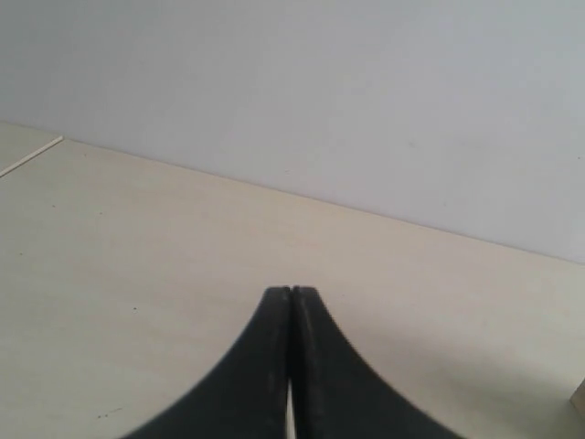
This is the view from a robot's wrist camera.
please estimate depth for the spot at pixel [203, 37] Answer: 63.6 centimeters
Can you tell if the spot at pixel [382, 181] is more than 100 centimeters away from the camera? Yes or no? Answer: No
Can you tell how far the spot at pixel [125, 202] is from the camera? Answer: 59.5 centimeters
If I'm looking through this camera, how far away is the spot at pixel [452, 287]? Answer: 57.5 centimeters
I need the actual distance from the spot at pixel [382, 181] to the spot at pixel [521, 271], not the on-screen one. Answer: 23.5 centimeters
